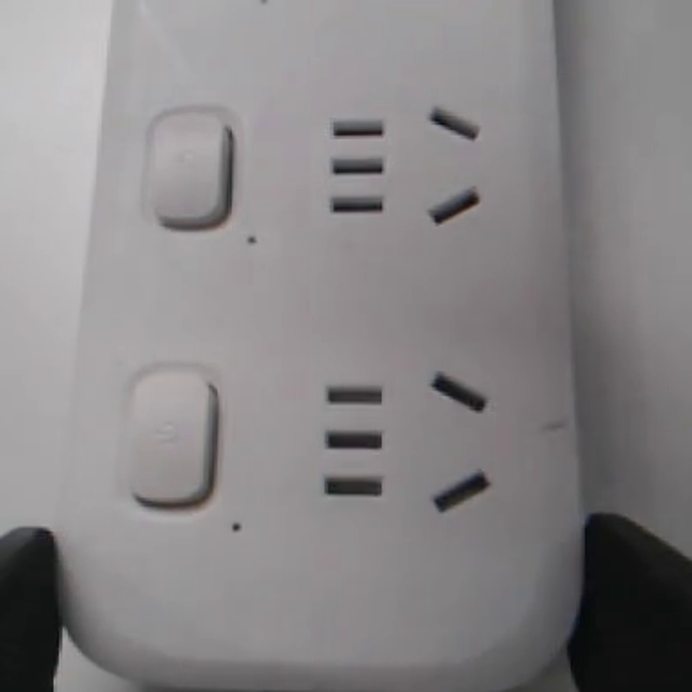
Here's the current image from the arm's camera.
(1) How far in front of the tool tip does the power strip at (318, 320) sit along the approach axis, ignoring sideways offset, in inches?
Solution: 0.6 in
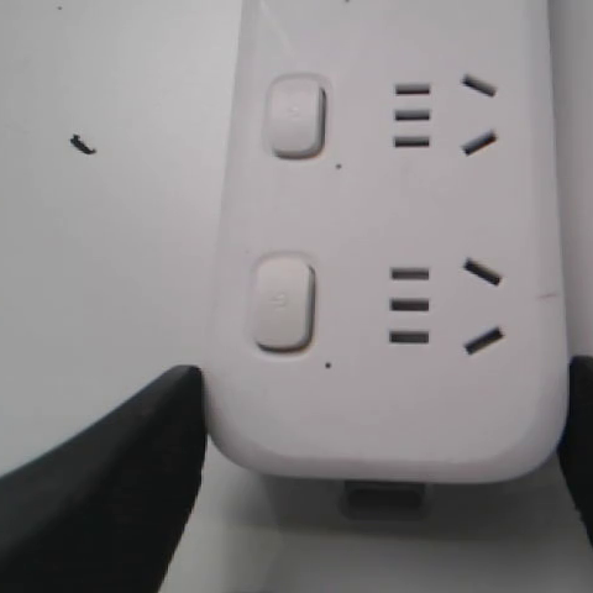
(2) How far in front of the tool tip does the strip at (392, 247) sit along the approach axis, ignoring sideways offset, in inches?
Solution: 0.4 in
